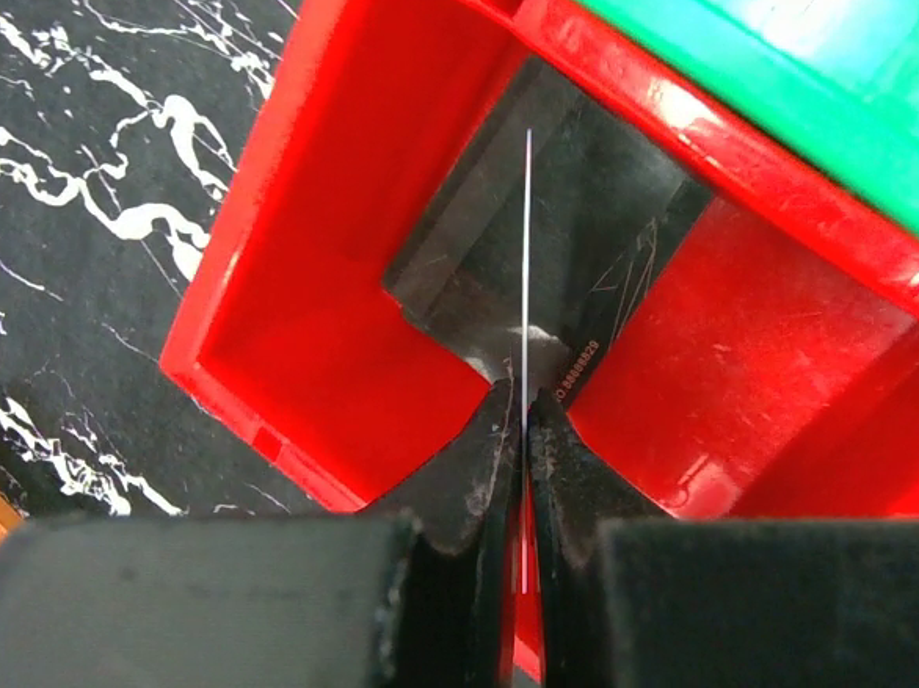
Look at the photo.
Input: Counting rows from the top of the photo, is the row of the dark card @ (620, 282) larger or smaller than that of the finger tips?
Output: The row number is smaller for the dark card @ (620, 282).
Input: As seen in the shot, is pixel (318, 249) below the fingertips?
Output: No.
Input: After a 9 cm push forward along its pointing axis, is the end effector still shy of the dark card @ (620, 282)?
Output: no
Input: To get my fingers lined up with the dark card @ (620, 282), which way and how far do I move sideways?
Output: It comes to 2.7 cm right.
